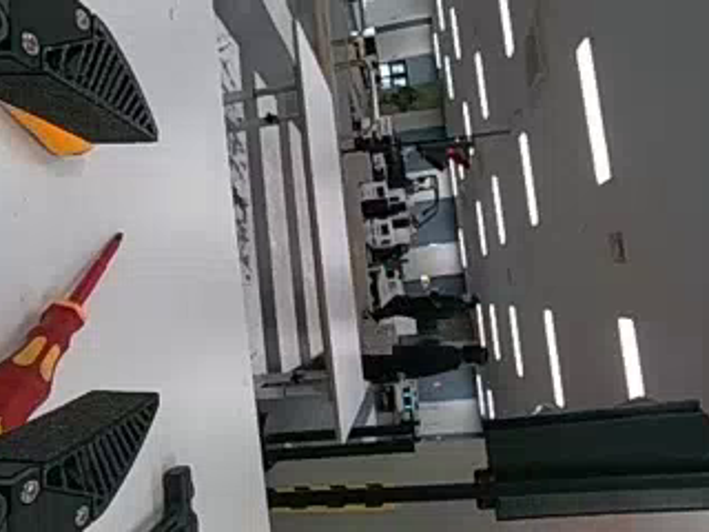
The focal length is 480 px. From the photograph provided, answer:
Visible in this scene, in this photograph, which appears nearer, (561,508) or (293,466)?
(561,508)

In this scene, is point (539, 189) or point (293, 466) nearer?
point (293, 466)

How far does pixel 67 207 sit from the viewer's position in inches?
13.16

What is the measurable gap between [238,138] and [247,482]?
8.914 ft

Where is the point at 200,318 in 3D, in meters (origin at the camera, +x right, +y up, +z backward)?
(-0.173, -0.058, -0.529)

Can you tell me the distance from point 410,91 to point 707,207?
898.8 cm

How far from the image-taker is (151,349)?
424 mm

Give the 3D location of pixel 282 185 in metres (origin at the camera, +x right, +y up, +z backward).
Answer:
(-0.609, 0.677, -4.002)

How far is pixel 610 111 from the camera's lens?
4.049 meters

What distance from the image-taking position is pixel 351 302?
1.758 m

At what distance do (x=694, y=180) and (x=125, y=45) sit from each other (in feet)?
11.288

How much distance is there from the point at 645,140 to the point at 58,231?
4.034 m

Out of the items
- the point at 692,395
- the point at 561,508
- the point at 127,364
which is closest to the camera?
the point at 127,364

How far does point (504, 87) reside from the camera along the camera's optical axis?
7.543 metres

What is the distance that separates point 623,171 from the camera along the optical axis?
392.9 centimetres

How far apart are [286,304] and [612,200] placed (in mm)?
2902

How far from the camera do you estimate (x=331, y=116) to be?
180.8 centimetres

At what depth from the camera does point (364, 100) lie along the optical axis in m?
9.635

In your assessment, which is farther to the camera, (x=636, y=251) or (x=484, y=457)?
(x=636, y=251)

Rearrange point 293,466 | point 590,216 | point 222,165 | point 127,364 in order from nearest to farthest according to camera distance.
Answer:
point 127,364
point 222,165
point 293,466
point 590,216

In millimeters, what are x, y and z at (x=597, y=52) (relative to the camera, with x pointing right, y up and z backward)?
(2040, 1808, -4141)

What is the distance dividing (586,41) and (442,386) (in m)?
10.141

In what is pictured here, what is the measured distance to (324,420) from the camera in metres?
4.138
